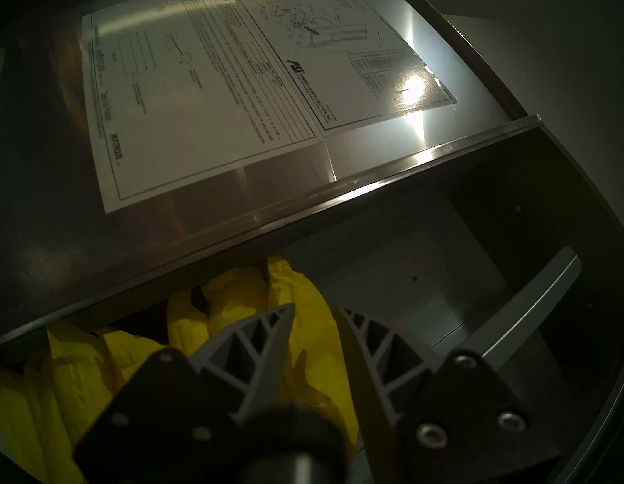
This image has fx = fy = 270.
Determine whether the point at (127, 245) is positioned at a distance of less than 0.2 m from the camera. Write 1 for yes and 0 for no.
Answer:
1
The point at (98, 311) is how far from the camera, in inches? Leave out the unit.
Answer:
4.2
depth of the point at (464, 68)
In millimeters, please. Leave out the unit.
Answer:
240
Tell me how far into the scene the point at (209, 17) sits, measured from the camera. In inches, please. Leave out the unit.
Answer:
7.5
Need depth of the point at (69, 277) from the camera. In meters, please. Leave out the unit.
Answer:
0.117
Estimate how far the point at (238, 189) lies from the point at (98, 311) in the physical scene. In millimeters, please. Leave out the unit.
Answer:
89
